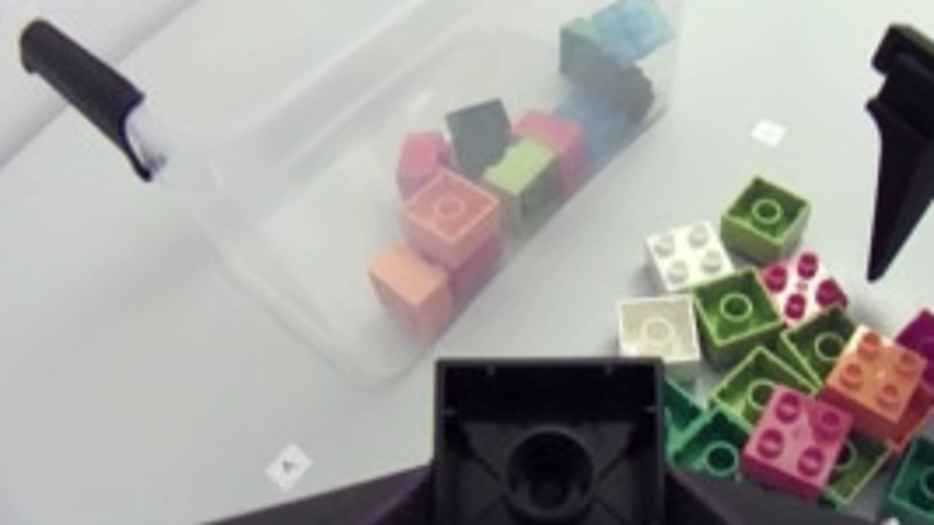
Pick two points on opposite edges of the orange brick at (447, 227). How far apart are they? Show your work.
Real span ~ 3.6 cm
Edge pixels: (422, 253), (484, 191)
Span in pixels = sqrt((484 - 422)**2 + (253 - 191)**2) = 88 px
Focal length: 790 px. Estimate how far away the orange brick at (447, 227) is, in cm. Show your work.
Distance from the camera = focal length * real span / span in pixels = 790 * 3.6 / 88 = 32.3 cm
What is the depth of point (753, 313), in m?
0.333
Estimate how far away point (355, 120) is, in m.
0.235
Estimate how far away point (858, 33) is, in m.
0.459
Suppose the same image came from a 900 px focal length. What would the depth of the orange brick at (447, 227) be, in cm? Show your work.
Distance from the camera = focal length * real span / span in pixels = 900 * 3.6 / 88 = 36.8 cm
